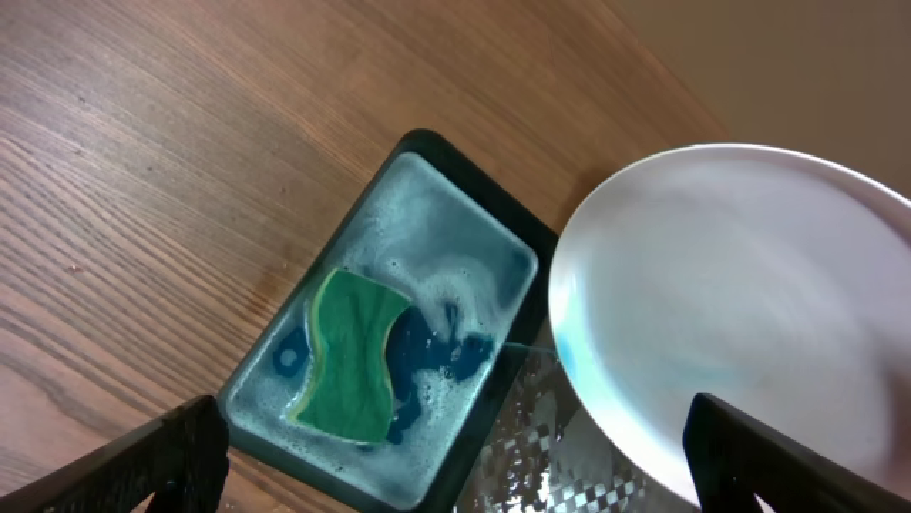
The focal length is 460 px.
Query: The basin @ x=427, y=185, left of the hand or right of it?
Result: Left.
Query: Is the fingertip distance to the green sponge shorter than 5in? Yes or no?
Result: No.
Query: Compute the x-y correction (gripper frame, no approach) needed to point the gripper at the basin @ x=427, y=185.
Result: Left 1.0in, down 2.0in.
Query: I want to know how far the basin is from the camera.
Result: Approx. 16.0in.
